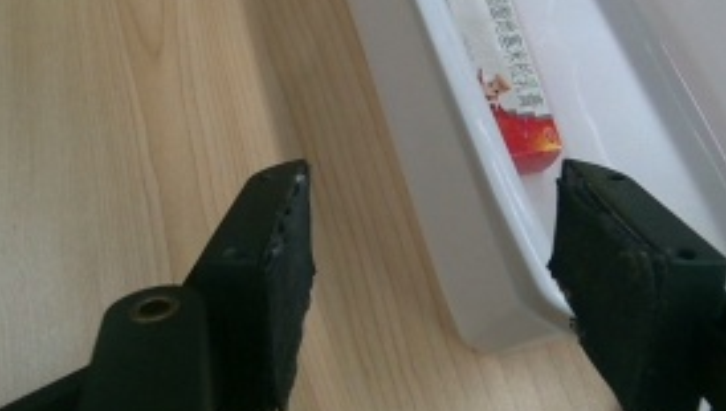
Question: Work out how far the spot at pixel (x=197, y=80) is from the camera's viewpoint. Use meters. Digits only.
Answer: 0.280

Question: Which has the lower depth value, the spot at pixel (x=608, y=332) or the spot at pixel (x=499, y=33)?
Answer: spot at pixel (x=608, y=332)

Question: Which one's further back, the spot at pixel (x=107, y=163) or the spot at pixel (x=589, y=269)?
Answer: spot at pixel (x=107, y=163)

